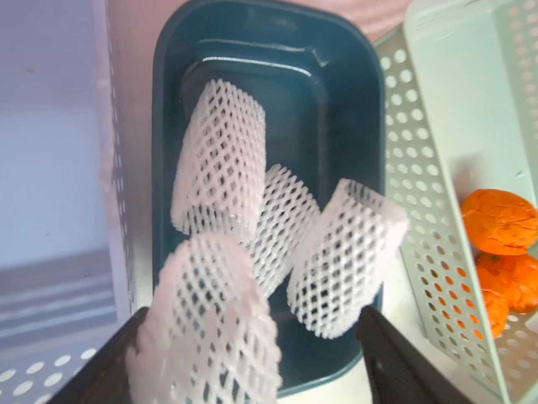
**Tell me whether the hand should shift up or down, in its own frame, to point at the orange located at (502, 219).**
down

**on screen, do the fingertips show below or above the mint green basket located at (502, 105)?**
below

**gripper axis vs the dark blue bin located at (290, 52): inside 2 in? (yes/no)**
no

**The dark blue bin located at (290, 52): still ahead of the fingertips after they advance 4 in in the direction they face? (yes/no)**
yes

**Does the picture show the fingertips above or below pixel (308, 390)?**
above

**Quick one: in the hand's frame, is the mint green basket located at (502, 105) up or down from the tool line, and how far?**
0.2 in up

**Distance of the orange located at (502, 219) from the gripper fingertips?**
11.8 in

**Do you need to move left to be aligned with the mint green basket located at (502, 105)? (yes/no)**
no

